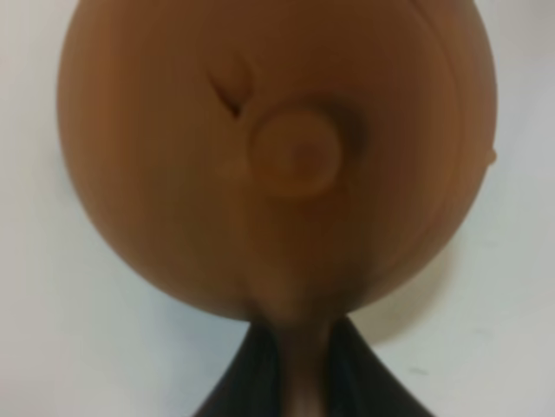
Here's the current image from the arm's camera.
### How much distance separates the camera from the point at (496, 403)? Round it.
I'd say 44 cm.

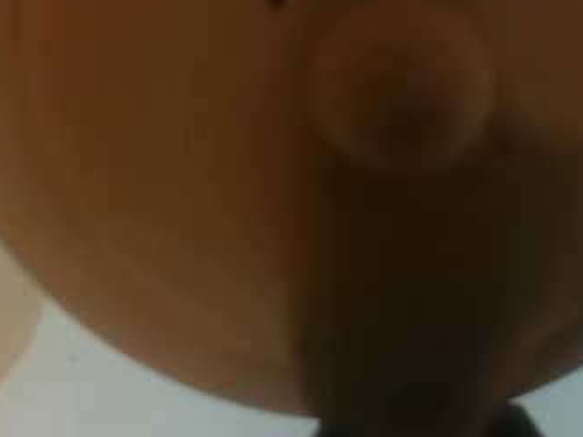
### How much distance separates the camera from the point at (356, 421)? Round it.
I'd say 11 cm.

